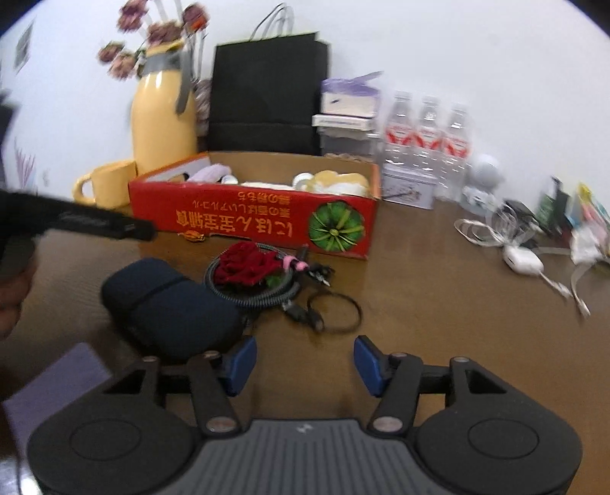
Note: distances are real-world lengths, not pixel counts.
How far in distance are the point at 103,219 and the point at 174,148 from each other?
37.6 centimetres

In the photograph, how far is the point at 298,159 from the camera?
0.470 metres

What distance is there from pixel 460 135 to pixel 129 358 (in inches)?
25.24

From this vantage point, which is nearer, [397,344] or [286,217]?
[397,344]

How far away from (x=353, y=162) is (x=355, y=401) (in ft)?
1.314

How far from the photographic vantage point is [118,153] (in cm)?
79.5

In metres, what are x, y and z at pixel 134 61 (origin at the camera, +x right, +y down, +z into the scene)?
(-0.399, -0.491, 0.424)

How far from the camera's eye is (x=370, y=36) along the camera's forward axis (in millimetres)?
440

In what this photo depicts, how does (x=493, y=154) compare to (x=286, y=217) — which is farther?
(x=493, y=154)

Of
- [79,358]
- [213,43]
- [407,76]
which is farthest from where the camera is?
[213,43]

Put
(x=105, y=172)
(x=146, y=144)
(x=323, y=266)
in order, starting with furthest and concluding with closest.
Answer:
(x=146, y=144)
(x=105, y=172)
(x=323, y=266)

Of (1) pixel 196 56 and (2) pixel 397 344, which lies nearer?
(2) pixel 397 344

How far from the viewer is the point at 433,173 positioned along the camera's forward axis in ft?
1.713

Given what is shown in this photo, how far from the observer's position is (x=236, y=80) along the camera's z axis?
0.485 metres

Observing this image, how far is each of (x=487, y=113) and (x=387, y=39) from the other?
0.870 feet

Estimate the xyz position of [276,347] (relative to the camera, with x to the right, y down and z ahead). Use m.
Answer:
(-0.021, 0.052, 0.195)

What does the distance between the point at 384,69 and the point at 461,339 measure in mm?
561

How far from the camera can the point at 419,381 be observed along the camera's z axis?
0.249ft

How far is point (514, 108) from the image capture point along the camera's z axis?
0.413m

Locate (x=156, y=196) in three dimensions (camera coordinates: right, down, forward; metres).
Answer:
(-0.188, -0.097, 0.312)

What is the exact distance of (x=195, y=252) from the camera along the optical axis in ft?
0.982

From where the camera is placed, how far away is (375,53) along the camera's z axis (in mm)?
459

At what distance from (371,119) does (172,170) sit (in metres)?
0.349
